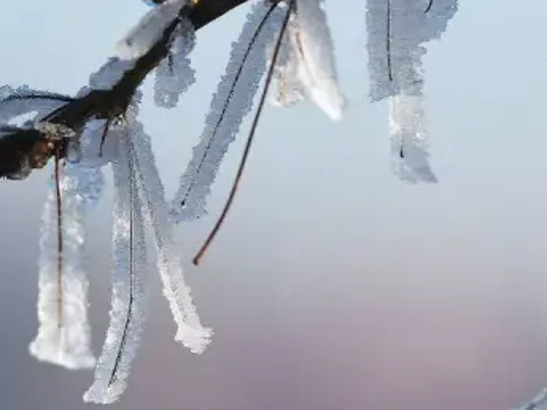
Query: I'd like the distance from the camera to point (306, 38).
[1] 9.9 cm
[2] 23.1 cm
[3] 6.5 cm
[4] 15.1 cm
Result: 4
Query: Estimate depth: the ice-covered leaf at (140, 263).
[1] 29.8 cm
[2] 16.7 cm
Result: 2
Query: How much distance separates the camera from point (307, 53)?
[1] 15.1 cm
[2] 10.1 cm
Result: 1
